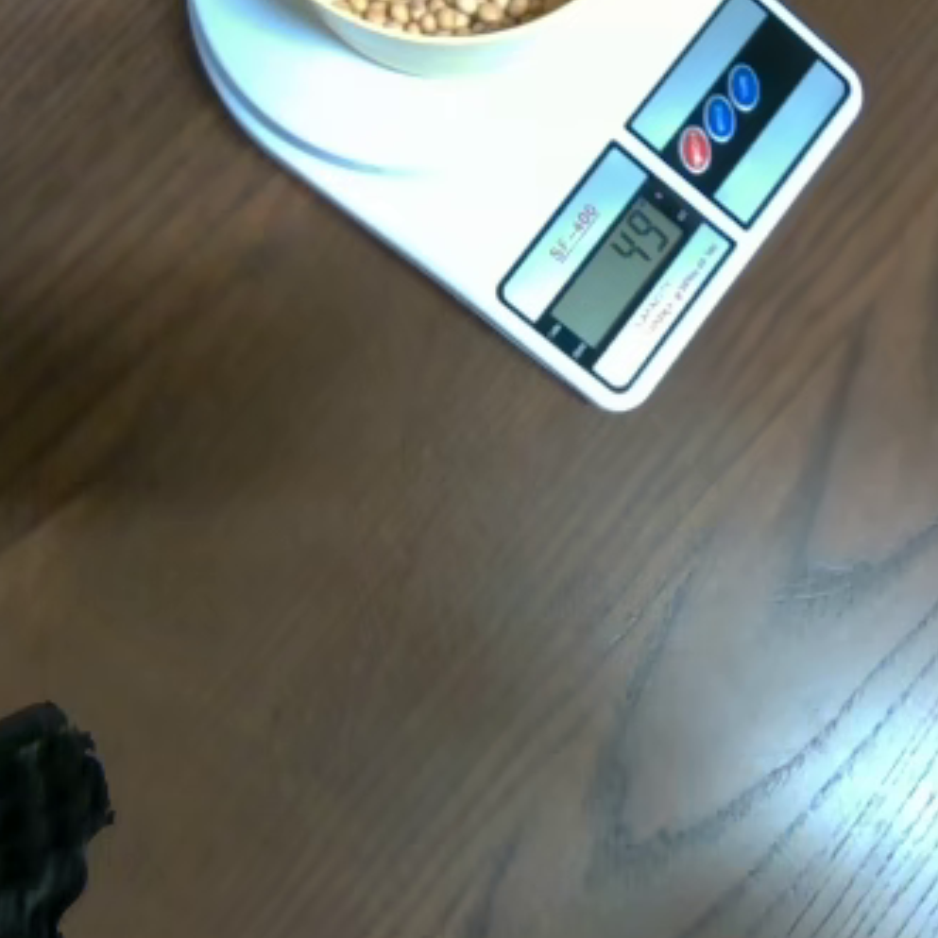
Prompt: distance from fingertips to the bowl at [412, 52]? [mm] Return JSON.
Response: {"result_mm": 224}

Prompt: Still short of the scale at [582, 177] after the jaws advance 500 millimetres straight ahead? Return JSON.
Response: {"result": false}

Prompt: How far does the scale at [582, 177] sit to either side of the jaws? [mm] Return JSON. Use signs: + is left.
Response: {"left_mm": -13}

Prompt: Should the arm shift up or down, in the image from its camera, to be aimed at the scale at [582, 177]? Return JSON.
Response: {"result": "up"}

